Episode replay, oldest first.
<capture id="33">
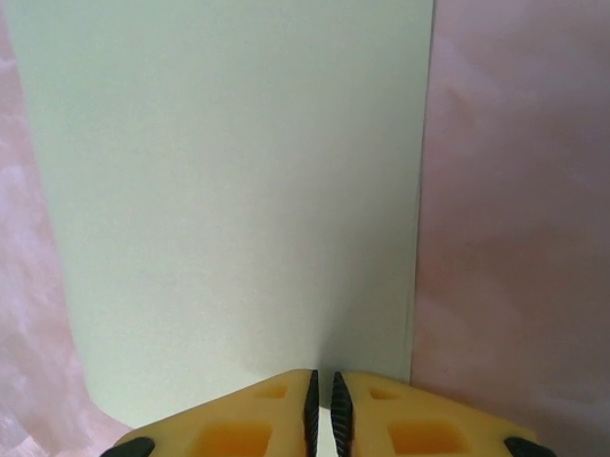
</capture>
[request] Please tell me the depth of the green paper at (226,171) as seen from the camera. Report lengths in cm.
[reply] 9.0 centimetres
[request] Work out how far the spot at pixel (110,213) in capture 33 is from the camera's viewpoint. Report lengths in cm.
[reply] 11.4 centimetres
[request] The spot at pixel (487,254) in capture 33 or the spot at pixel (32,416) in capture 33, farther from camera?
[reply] the spot at pixel (32,416) in capture 33
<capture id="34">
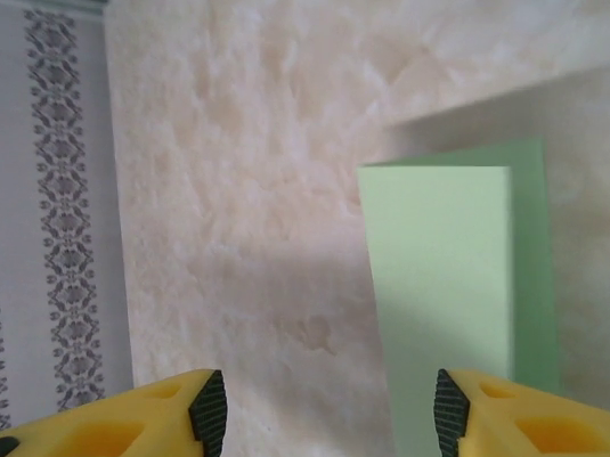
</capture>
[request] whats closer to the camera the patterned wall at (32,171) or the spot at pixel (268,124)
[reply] the spot at pixel (268,124)
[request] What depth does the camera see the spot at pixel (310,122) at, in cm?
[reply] 31.6 centimetres
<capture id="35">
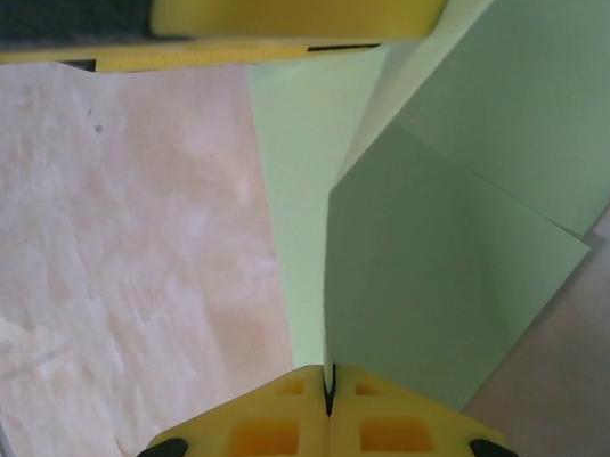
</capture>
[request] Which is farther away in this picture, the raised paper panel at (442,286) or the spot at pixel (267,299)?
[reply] the spot at pixel (267,299)
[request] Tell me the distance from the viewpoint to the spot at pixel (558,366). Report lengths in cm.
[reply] 8.3 centimetres
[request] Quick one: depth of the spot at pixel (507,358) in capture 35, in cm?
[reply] 8.9 centimetres
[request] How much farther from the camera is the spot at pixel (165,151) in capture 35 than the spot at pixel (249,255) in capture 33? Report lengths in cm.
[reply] 6.2 centimetres
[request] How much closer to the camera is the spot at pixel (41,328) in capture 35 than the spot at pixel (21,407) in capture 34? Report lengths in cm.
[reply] 49.5 centimetres
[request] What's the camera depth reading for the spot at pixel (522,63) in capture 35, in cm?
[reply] 8.3 centimetres
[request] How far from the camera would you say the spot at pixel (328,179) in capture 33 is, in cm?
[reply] 7.8 centimetres
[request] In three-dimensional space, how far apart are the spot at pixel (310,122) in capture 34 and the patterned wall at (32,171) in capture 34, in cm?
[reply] 59.1 centimetres
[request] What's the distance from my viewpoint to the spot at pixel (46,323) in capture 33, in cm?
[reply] 15.4 centimetres
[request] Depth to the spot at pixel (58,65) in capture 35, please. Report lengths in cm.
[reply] 20.0 centimetres
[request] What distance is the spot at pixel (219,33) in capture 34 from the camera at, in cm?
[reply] 41.5 centimetres
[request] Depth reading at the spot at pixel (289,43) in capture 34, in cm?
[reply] 32.9 centimetres
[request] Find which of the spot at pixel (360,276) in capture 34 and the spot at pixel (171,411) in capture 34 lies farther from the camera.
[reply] the spot at pixel (360,276) in capture 34
